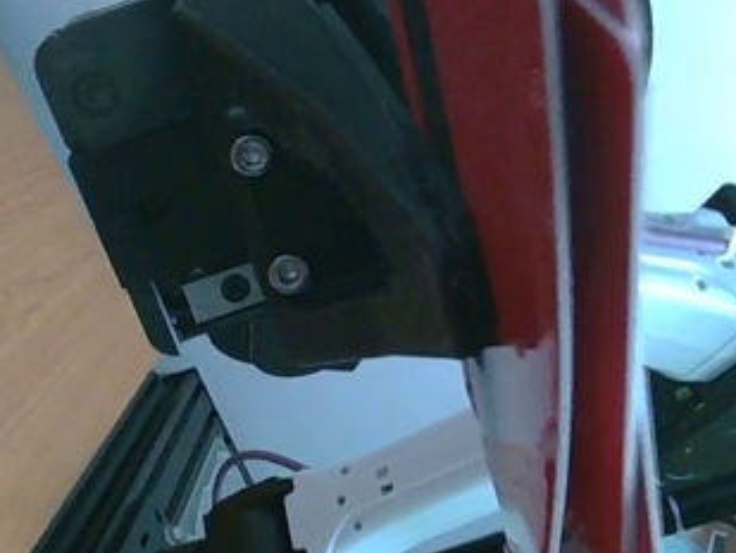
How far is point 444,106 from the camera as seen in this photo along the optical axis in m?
0.10

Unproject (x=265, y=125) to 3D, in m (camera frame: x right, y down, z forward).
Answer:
(-0.015, -0.022, 0.138)

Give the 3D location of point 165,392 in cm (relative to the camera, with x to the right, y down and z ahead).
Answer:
(-17.5, 10.1, 80.1)

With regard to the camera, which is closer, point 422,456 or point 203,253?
point 203,253

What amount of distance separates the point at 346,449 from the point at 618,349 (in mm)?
843

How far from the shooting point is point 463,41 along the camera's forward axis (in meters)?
0.08

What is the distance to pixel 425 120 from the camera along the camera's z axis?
10.7cm

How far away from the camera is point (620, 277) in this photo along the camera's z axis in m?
0.07

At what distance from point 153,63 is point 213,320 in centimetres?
5.4

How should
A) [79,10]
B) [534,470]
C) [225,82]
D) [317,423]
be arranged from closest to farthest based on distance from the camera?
[534,470]
[225,82]
[79,10]
[317,423]

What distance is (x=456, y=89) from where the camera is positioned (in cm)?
8.9

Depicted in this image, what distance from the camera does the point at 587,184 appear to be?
0.07 metres

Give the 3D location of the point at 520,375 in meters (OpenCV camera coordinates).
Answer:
(0.016, 0.010, 0.095)

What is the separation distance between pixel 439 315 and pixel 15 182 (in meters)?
0.64

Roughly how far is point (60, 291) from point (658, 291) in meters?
0.47

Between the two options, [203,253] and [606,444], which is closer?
[606,444]

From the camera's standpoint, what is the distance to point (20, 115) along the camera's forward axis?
2.413 feet

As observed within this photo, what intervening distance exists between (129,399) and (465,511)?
0.34 m

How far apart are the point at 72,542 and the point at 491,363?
521mm

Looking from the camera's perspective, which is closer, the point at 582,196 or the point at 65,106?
the point at 582,196

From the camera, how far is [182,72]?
15.9cm

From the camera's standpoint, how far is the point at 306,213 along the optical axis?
155 millimetres

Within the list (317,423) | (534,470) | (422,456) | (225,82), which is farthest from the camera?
(317,423)
